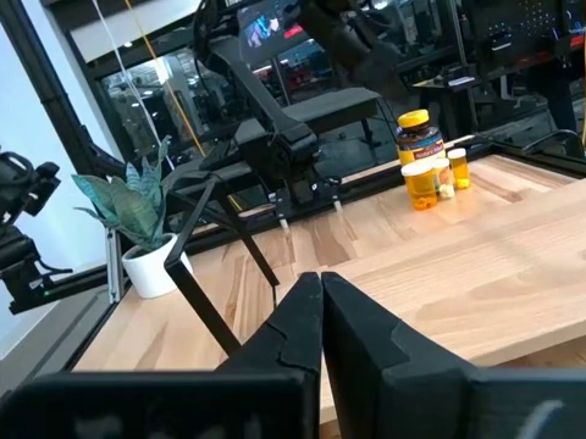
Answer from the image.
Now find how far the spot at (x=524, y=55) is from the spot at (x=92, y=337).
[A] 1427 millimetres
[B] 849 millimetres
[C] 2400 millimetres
C
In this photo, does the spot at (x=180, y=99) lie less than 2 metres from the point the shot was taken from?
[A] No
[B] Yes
A
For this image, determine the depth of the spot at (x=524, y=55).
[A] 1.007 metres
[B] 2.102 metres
B
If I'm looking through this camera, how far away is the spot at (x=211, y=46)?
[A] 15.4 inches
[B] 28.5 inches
B
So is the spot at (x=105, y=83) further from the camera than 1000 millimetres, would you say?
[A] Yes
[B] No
A
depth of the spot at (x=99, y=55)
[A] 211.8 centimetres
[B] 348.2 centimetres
B
